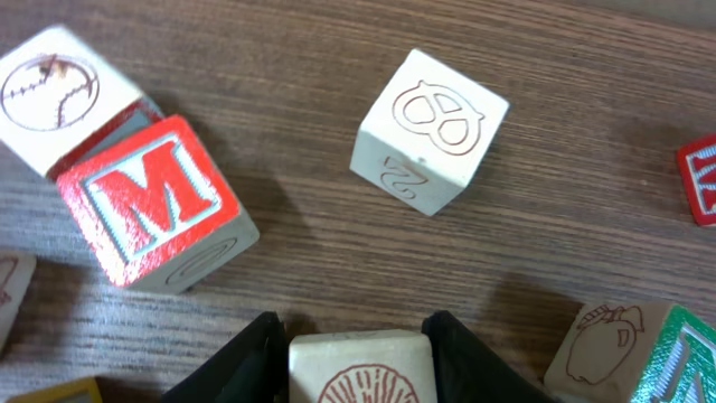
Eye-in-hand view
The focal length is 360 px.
> If I'm looking through this camera, how far away is the pretzel cube at pixel (431, 129)?
A. 0.043 metres
B. 0.434 metres
C. 0.093 metres
D. 0.201 metres
C
> Using depth, how far is point (232, 106) from the apple cube at pixel (610, 340)?
A. 0.060 metres
B. 0.198 metres
C. 0.133 metres
D. 0.089 metres
C
> Which one's further back, the baseball cube at pixel (50, 94) or point (197, 92)?
A. the baseball cube at pixel (50, 94)
B. point (197, 92)
B
> By how much does the camera's distance to the apple cube at pixel (610, 340) exceed its distance to the red shell drawing at pixel (360, 369)?
A. 0.021 metres
B. 0.045 metres
A
> Find the depth of point (232, 106).
A. 0.124 metres
B. 0.240 metres
A
